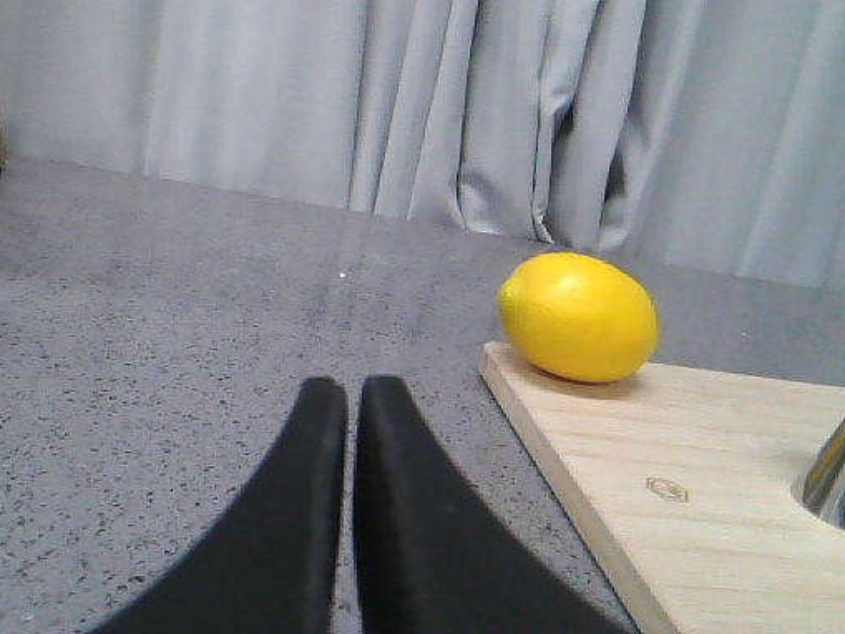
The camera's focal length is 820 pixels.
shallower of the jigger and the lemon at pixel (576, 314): the jigger
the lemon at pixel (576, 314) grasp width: 79 mm
